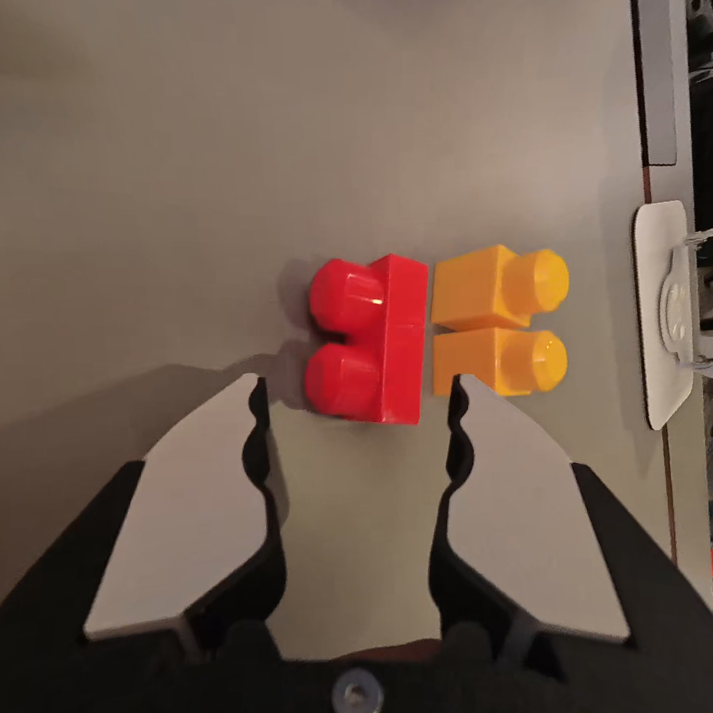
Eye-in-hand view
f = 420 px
### From where this photo was taken, how far away is pixel column 547, row 673?
5.4 cm

### What depth would a depth sensor at the camera report for the grey table at column 81, row 180?
12.8 cm

### Does the camera see pixel column 150, row 525 from a shorter distance than pixel column 224, row 110?
yes

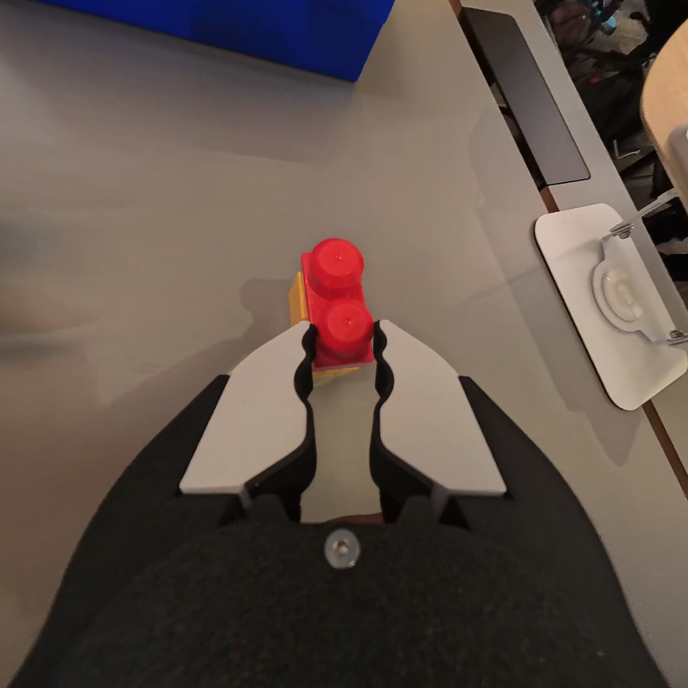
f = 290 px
### From where this photo was taken, how far away is the red block at column 336, row 268?
13.9 cm

### What depth would a depth sensor at the camera report for pixel column 210, row 320?
19.5 cm

### Does the camera see pixel column 107, row 24 from a shorter distance than the yellow block at column 298, row 303?
no

